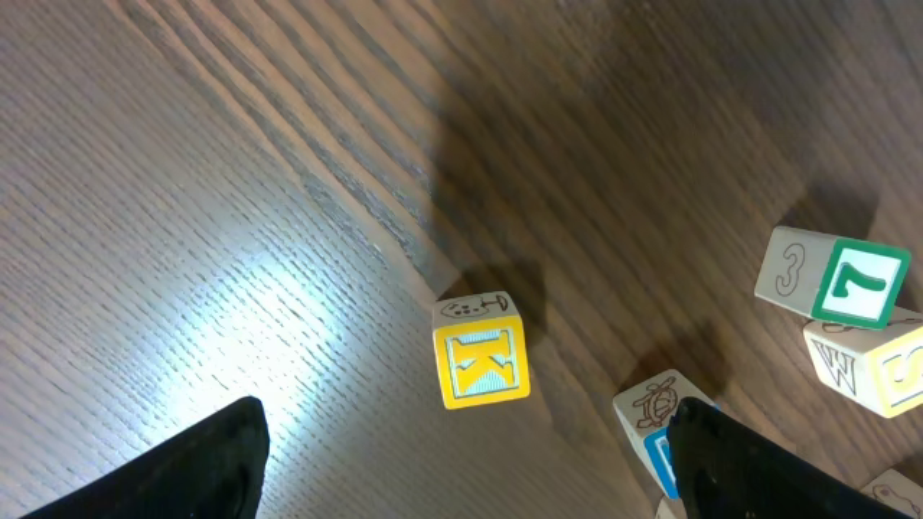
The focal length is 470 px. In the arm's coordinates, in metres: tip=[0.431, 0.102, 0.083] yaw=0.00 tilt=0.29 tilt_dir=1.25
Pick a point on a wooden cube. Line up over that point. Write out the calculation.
Wooden cube: pixel (479, 336)
Where the gripper would land: (444, 330)
Error right in the picture ≈ 0.011 m
Error up in the picture ≈ -0.002 m
Picture right, in the arm's axes = (cos(yaw), sin(yaw)) = (cos(0.00), sin(0.00)) = (1.000, 0.000)
Picture up, in the arm's axes = (-sin(yaw), cos(yaw)) = (0.000, 1.000)
Move = error right × picture right + error up × picture up = 0.011 × (1.000, 0.000) + (-0.002) × (0.000, 1.000) = (0.011, -0.002) m
Target = tip + move = (0.431, 0.102) + (0.011, -0.002) = (0.442, 0.100) m
Length of the move = √(0.011² + (-0.002)²) = 0.011 m
Lined up before moving (within 0.02 m)? 0.011 < 0.02, so yes
